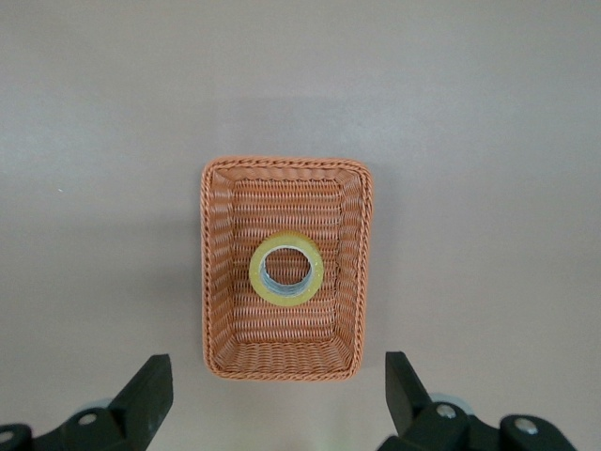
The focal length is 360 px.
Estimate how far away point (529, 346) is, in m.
0.614
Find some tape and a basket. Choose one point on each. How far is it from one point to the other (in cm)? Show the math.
Tape: at (283, 295), depth ~ 54.5 cm
Basket: at (255, 197), depth ~ 57.0 cm
Difference across the image ~ 15.5 cm
Depth difference = 57.0 - 54.5 = 2.5 cm
Total distance = sqrt(difference across the image**2 + depth difference**2) = sqrt(15.5**2 + 2.5**2) = 15.7 cm
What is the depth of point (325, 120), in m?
0.552
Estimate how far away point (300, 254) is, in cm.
58.5
